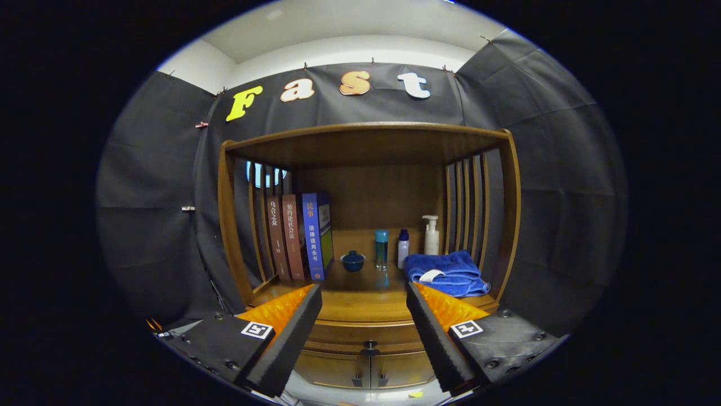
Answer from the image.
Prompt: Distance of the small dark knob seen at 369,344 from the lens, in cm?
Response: 28.7 centimeters

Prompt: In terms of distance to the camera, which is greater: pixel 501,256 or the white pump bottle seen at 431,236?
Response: the white pump bottle seen at 431,236

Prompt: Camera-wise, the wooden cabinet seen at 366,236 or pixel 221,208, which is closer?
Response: pixel 221,208

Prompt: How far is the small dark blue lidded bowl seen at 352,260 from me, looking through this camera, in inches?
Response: 22.3 inches

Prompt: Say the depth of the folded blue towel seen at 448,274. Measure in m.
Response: 0.391 meters

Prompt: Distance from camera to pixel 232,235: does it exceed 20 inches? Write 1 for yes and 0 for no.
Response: 0

